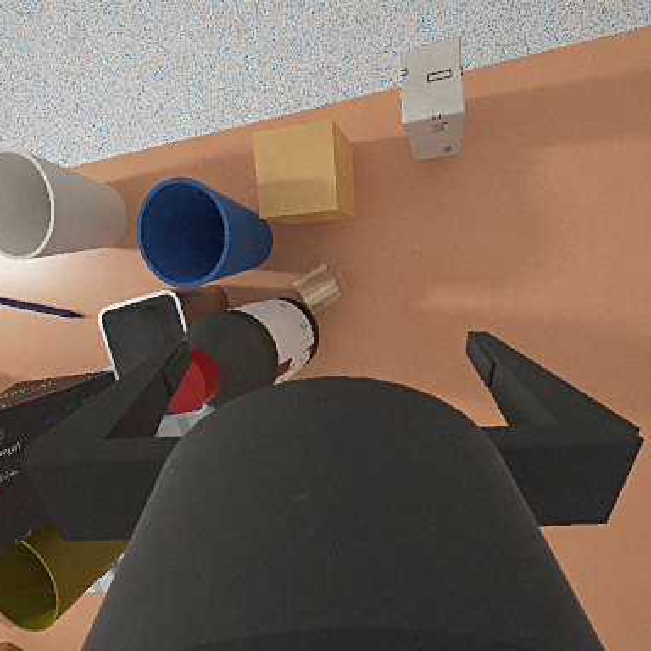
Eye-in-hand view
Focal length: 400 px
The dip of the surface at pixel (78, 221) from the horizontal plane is 81°.
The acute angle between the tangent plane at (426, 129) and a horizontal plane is 90°.
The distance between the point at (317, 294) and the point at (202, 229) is 10.2 cm.
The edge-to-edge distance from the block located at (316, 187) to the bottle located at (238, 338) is 5.7 cm.
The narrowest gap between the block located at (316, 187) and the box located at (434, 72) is 4.3 cm.
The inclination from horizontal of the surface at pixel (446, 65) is 0°.
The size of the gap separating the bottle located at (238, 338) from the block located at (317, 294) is 0.9 cm.
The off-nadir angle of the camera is 19°.
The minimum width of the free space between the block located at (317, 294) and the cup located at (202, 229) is 3.3 cm.
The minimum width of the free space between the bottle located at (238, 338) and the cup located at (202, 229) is 1.9 cm.
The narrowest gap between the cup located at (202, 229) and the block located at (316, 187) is 1.0 cm.
